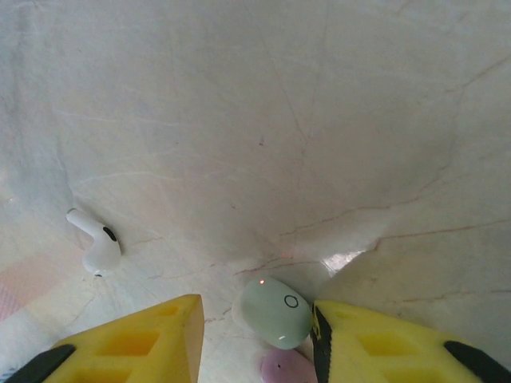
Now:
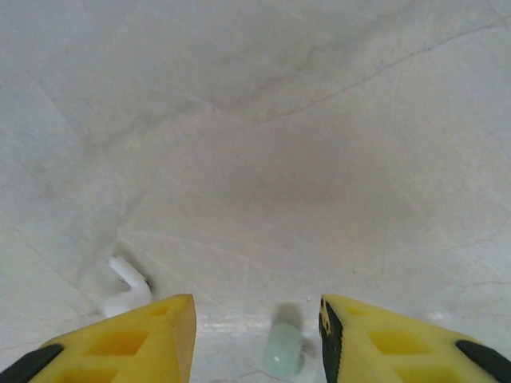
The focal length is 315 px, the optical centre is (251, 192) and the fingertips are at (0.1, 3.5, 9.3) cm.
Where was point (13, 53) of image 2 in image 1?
out of view
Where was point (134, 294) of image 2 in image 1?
[98, 244]
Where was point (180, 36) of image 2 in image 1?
out of view
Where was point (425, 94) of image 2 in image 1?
out of view
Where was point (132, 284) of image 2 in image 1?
[93, 235]
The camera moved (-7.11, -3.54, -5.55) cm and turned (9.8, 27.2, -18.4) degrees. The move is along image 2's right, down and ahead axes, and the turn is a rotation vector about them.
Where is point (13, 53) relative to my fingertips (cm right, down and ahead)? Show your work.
In image 1: out of view, so can't triangulate
Depth ≈ 13.8 cm
Right of the camera = (x - centre x) * depth / focal length = (13 - 251) * 13.8 / 315 = -10.4 cm
Down from the camera = (y - centre y) * depth / focal length = (53 - 192) * 13.8 / 315 = -6.1 cm
From the fingertips = (right, down, depth) - fingertips = (-10.4, -6.1, 13.8) - (0.1, 3.5, 9.3) = (-10.5, -9.6, 4.5) cm
If I closed now, would that point be between the fingertips? no
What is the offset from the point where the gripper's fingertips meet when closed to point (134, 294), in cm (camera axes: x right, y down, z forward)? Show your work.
In image 1: (98, 244)
Lens distortion: small
Without the rotation = (98, 244) rotated by (-9.8, -27.2, 18.4) degrees = (-209, 230)
Disparity in x = -209 - 134 = -343 px
Pixels from centre = -209 - 251 = -460 px
Depth = (focal length * move right - pixels from centre * move ahead) / disparity = (315 * (-7.11) - (-460) * (-5.55)) / (-343) = (-2239.65 - 2553) / (-343) = -4792.65 / (-343) = 14.0 cm
Right of the camera = (x - centre x) * depth / focal length = (134 - 251) * 14.0 / 315 = -5.2 cm
Down from the camera = (y - centre y) * depth / focal length = (294 - 192) * 14.0 / 315 = 4.5 cm
From the fingertips = (right, down, depth) - fingertips = (-5.2, 4.5, 14.0) - (0.1, 3.5, 9.3) = (-5.3, 1.0, 4.7) cm
If I closed now, would that point be between the fingertips? no
